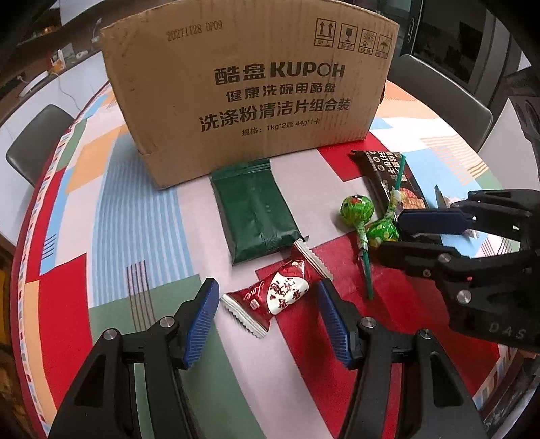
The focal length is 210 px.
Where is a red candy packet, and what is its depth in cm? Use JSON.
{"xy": [253, 305], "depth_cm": 11.0}
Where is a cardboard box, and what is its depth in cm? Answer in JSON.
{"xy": [223, 83], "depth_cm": 10.7}
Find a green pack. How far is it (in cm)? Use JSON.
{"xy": [259, 224], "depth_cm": 13.8}
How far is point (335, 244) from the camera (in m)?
0.14
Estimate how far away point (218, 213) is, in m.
0.16
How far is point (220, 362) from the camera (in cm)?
10.4
